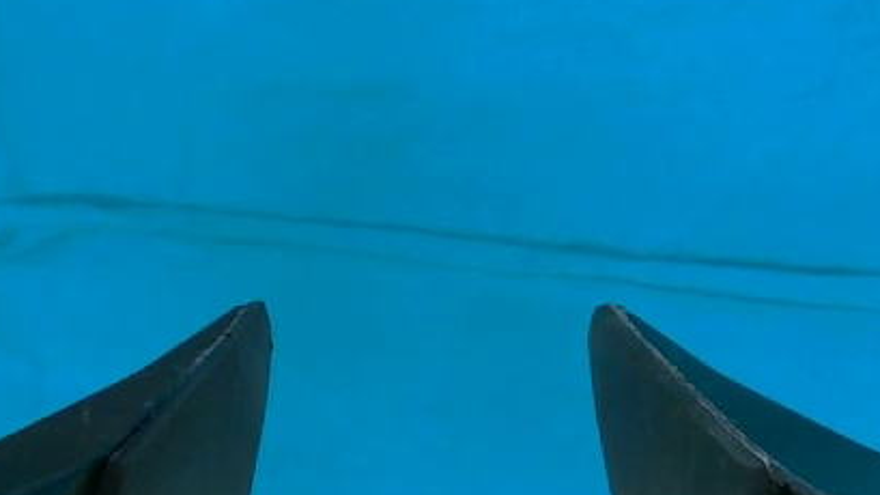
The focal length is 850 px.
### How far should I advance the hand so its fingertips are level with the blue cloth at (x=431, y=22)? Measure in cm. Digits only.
12.1

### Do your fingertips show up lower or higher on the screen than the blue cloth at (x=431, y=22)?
lower

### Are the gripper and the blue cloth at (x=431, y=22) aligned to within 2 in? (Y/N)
Y

